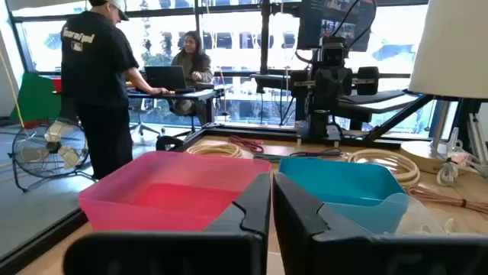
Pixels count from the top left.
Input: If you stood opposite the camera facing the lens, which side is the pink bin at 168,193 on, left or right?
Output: right
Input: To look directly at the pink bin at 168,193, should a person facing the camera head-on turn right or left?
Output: right
